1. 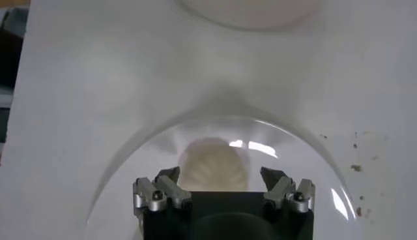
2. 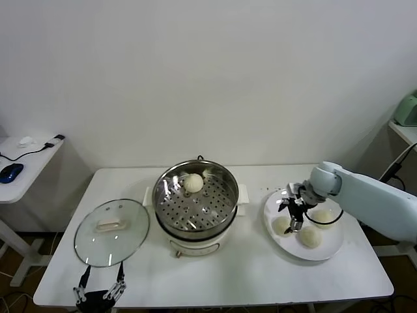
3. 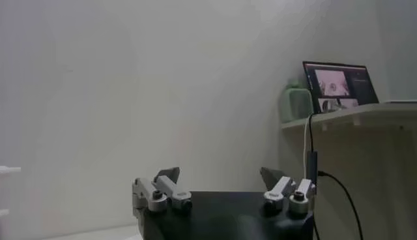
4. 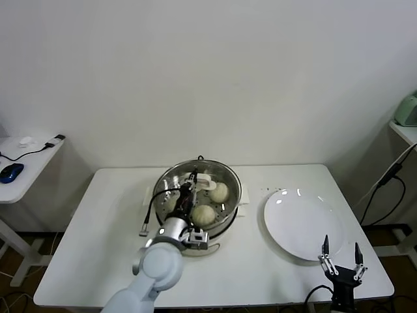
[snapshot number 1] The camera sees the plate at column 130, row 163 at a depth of 23.8cm.
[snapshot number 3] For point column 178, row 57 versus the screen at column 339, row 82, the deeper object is the screen at column 339, row 82.
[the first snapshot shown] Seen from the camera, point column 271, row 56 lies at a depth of 29.0cm.
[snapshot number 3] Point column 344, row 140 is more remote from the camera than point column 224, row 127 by 15.3cm.
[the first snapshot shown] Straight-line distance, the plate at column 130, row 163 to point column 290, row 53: 25.1cm.
